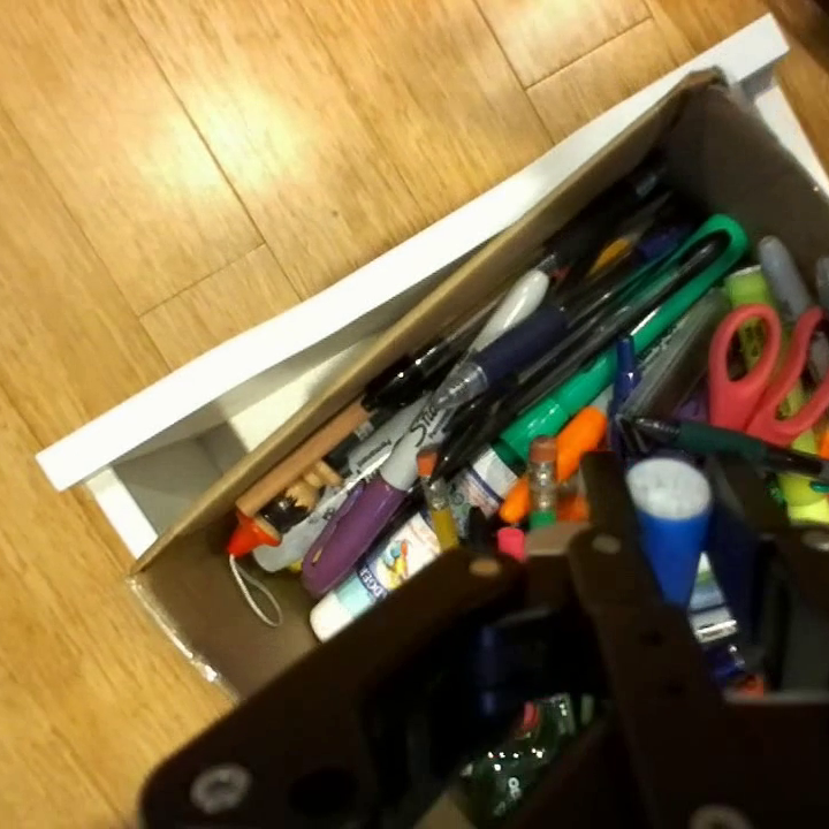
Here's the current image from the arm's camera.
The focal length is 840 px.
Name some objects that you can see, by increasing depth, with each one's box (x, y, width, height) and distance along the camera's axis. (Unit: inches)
black pen: [362, 303, 132, 108]; 10.8 in
black pen: [433, 250, 226, 159]; 11.2 in
black pen: [438, 233, 291, 244]; 11.4 in
purple marker: [302, 403, 150, 195]; 11.5 in
black pen: [545, 153, 122, 131]; 11.6 in
orange marker: [499, 391, 110, 133]; 11.8 in

